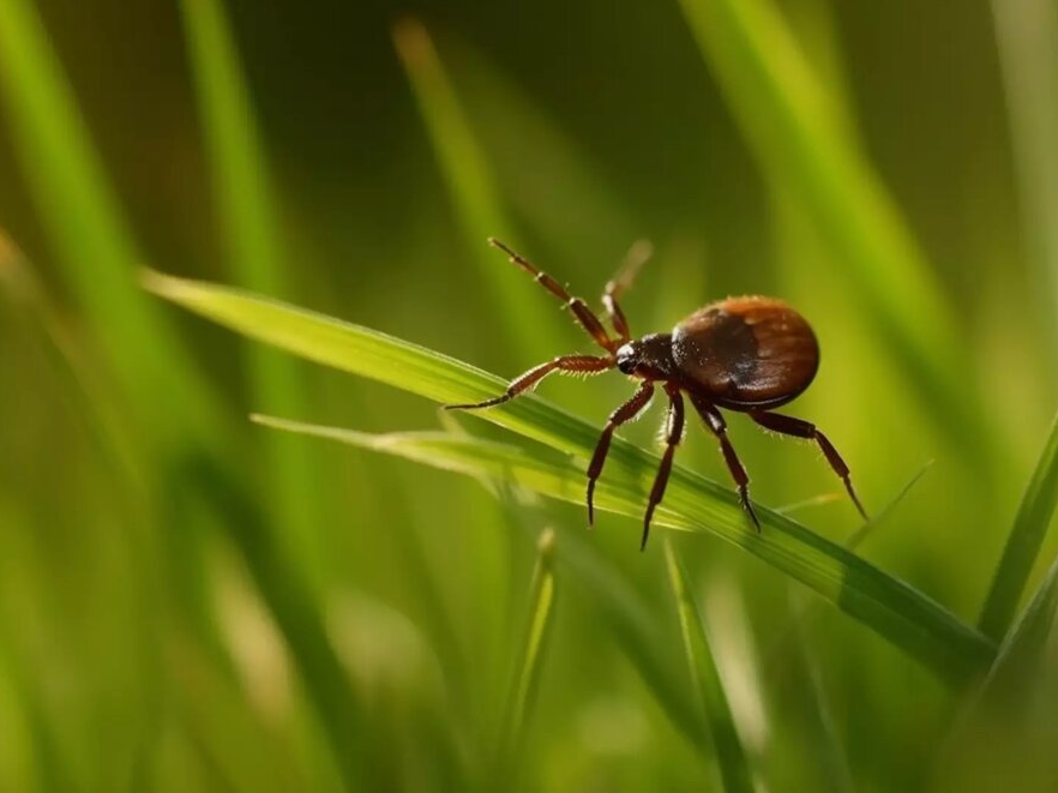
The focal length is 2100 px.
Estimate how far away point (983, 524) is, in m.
0.043
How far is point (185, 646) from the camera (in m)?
0.041
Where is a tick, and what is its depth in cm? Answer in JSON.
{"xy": [695, 371], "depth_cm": 4.6}
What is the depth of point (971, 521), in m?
0.044
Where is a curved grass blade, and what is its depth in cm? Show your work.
Pixel: (577, 434)
Opposite edges: (151, 274), (992, 648)
Size in the image = sqrt((992 - 151)**2 + (648 - 274)**2) = 920 px
True size ~ 1.5 cm
Depth = focal length * true size / size in the image = 2100 * 1.5 / 920 = 3.4 cm
